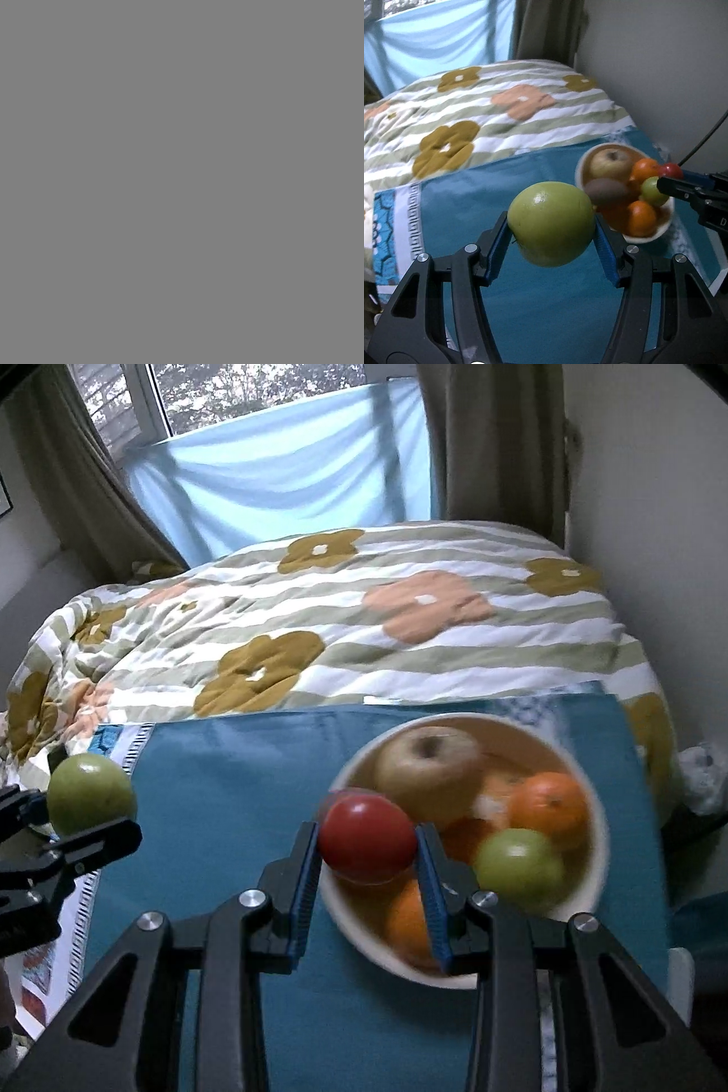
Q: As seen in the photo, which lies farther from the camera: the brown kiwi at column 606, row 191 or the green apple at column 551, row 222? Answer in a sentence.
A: The brown kiwi is further away.
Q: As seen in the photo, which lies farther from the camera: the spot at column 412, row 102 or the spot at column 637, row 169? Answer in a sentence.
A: The spot at column 412, row 102 is further away.
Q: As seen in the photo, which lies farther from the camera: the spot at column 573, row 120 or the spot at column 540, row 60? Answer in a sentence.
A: The spot at column 540, row 60 is further away.
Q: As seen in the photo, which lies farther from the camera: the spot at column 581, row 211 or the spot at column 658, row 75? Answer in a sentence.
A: The spot at column 658, row 75 is further away.
